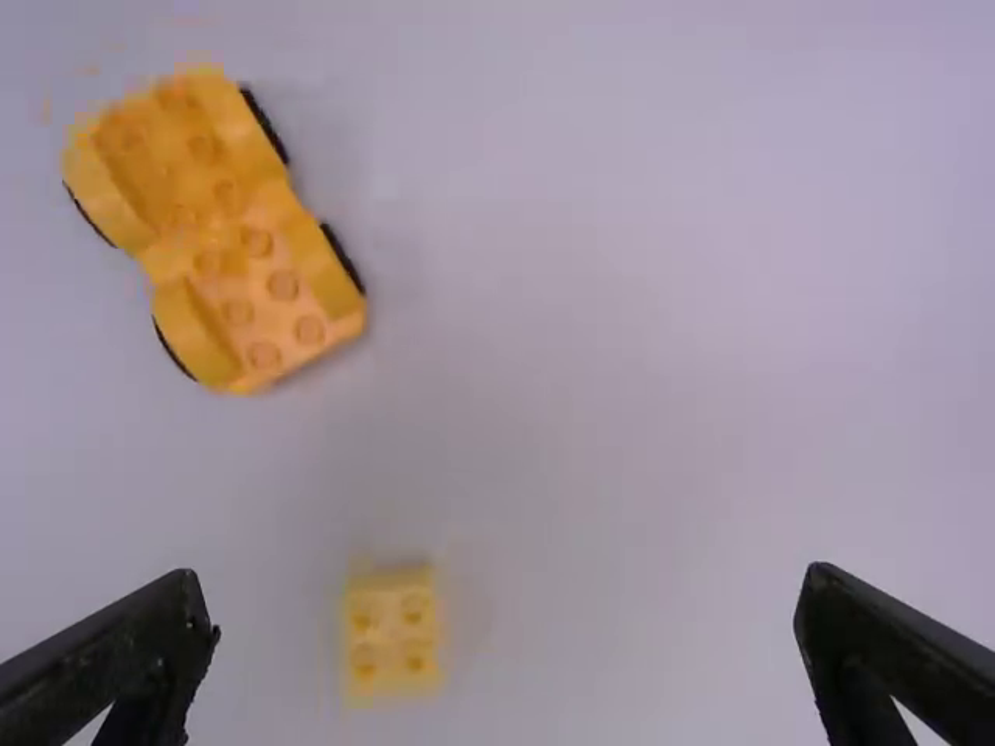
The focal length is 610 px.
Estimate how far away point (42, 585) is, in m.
0.20
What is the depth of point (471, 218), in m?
0.22
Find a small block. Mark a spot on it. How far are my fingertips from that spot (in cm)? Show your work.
Where the fingertips would meet: pixel (503, 603), depth ~ 9.5 cm
Small block: pixel (392, 631), depth ~ 19.7 cm
Ahead = object depth - fingertip depth = 19.7 - 9.5 = 10.2 cm
Right of the fingertips ~ -3.5 cm
Down from the fingertips ~ 4.7 cm
Distance = sqrt(ahead**2 + right**2 + down**2) = sqrt(10.2**2 + (-3.5)**2 + 4.7**2) = 11.8 cm
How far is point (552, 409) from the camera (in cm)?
22.4
